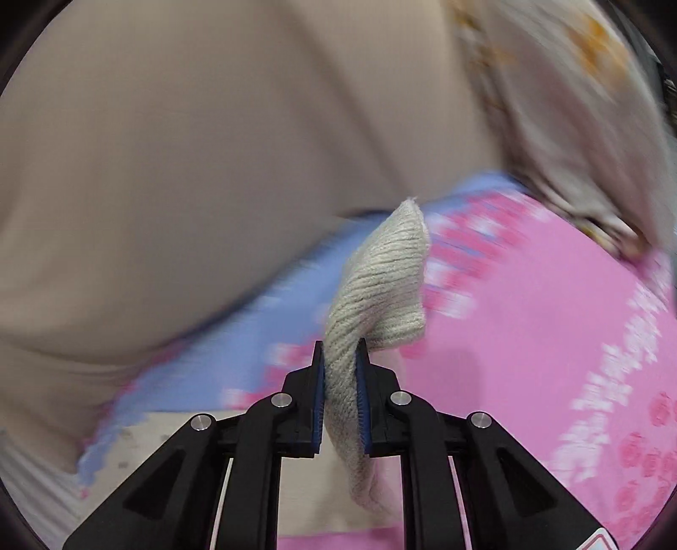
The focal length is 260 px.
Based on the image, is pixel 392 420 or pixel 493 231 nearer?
pixel 392 420

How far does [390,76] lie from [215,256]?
1.141 feet

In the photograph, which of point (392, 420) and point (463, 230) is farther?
point (463, 230)

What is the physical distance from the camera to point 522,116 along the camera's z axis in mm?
262

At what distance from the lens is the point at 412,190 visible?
356 mm

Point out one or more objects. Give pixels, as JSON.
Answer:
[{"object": "bedspread", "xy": [529, 339]}, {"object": "patterned cloth", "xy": [571, 127]}]

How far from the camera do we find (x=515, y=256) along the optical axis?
259mm

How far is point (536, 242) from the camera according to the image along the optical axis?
0.252 metres

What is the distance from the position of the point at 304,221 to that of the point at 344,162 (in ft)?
0.333

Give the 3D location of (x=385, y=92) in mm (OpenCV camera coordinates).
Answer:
(63, -248, 269)

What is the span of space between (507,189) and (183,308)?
556mm

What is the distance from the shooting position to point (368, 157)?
1.077 feet

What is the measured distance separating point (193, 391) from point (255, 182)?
33.8 cm

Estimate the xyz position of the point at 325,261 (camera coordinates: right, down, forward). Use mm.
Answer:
(-16, -31, 381)

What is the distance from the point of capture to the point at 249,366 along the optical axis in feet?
1.100

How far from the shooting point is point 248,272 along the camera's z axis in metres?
0.384

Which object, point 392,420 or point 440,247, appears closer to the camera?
point 392,420

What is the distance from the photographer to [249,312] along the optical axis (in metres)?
0.402
